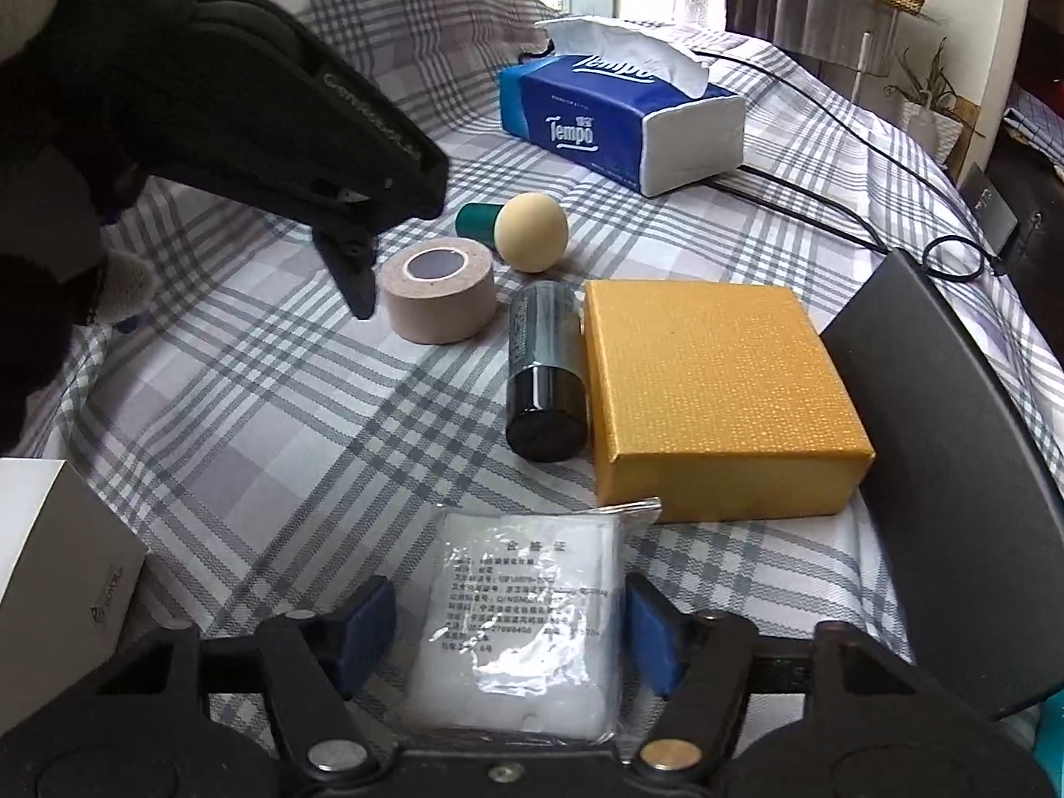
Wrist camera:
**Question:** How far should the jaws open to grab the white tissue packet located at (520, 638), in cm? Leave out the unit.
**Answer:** 4.3

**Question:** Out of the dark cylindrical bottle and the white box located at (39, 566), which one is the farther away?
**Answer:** dark cylindrical bottle

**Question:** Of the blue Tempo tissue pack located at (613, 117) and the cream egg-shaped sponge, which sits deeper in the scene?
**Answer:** blue Tempo tissue pack

